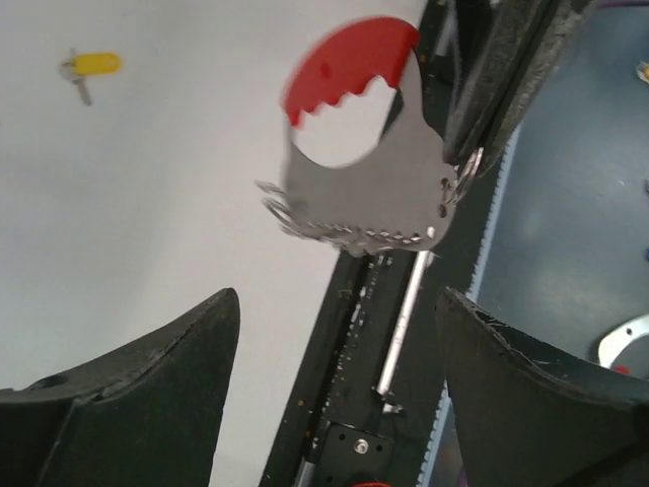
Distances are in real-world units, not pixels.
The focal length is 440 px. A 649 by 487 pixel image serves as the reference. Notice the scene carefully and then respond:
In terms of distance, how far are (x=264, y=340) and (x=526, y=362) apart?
0.379 meters

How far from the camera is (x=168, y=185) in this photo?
0.453 meters

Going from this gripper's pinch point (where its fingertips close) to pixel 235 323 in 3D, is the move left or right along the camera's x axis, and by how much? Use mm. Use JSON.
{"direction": "left", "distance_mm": 35}

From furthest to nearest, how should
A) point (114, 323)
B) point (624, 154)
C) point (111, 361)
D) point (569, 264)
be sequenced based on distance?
point (624, 154), point (569, 264), point (114, 323), point (111, 361)

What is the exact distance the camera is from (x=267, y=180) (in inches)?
18.56

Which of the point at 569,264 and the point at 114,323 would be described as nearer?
the point at 114,323

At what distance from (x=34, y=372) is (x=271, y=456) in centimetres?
23.1

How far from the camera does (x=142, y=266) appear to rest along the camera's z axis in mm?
435

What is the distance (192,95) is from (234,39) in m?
0.085

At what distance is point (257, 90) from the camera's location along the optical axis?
19.22 inches

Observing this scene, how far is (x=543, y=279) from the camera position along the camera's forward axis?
501 mm

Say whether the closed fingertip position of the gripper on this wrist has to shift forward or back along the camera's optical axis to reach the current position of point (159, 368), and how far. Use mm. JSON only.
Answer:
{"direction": "back", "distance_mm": 63}

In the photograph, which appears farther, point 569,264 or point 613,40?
point 613,40

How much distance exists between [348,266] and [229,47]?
27.9 cm

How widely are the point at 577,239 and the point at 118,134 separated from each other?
0.536 metres

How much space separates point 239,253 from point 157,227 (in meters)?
0.085

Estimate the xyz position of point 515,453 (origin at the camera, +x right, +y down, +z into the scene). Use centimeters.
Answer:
(3.7, 4.0, 8.1)

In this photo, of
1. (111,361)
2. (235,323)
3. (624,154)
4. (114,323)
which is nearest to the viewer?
(111,361)

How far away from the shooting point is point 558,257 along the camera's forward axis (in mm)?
510

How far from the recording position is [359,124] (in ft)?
1.650

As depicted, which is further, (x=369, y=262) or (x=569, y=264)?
(x=569, y=264)

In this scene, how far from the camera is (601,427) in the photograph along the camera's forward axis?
0.177 feet

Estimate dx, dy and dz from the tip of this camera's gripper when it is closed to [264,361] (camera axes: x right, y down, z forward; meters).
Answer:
(-0.064, 0.100, 0.288)

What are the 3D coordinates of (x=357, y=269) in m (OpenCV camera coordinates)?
(0.036, 0.028, 0.472)

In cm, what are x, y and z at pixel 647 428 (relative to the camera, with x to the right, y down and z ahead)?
(3.6, 2.1, 4.7)

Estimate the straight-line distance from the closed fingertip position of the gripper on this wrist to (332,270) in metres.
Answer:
0.317

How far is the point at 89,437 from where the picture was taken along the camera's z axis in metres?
0.063
